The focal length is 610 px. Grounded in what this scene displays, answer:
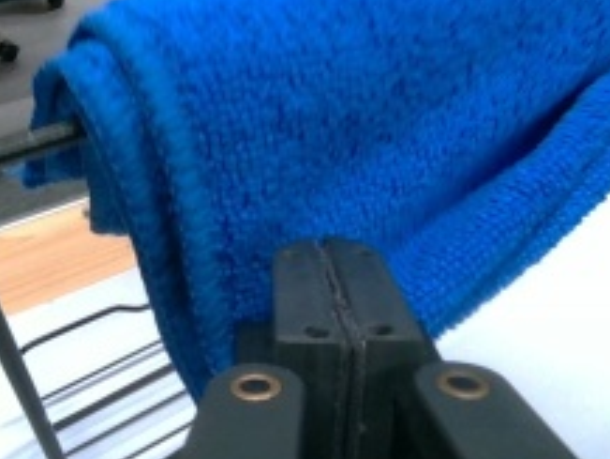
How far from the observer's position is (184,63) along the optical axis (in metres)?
0.100

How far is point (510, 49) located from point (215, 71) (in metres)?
0.067

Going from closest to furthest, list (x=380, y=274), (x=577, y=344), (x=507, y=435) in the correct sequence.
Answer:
(x=507, y=435)
(x=380, y=274)
(x=577, y=344)

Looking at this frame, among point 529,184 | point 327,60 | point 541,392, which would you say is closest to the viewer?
point 327,60

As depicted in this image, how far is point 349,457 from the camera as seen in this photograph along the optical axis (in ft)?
0.260

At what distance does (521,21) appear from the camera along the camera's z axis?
0.134m

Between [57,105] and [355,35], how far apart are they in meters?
0.055

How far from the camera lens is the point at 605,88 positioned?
144 mm

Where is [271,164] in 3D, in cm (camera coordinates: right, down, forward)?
(-0.6, -1.2, 11.3)

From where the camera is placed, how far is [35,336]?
0.364m

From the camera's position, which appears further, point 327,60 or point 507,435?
point 327,60

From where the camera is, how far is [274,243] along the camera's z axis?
0.356 feet

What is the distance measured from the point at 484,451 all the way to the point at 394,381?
19mm

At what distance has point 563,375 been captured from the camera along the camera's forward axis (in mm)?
402

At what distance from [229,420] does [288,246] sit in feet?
0.156

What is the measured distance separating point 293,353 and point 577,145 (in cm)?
9.3

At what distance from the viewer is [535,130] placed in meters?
0.144

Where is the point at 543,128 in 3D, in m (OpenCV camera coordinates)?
(0.054, -0.023, 0.145)

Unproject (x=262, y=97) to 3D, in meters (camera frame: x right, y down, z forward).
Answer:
(-0.008, -0.023, 0.108)

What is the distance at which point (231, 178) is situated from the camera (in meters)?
0.109

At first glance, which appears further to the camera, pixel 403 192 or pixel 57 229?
pixel 57 229

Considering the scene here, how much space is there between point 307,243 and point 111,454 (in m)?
0.264

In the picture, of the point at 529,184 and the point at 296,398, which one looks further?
the point at 529,184
